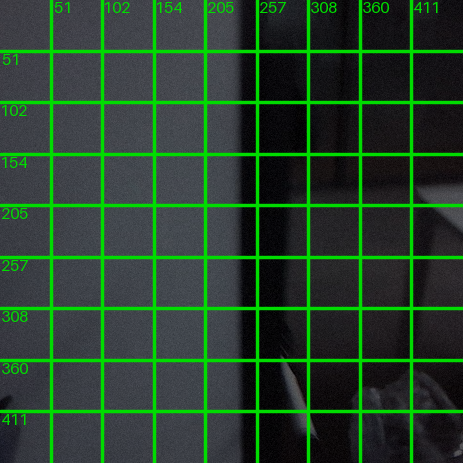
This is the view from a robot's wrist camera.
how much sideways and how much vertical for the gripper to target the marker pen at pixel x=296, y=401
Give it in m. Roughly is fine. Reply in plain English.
Adjust 0.07 m right and 0.25 m down.
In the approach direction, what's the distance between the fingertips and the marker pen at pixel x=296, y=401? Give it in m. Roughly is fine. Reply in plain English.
Around 0.19 m to go.
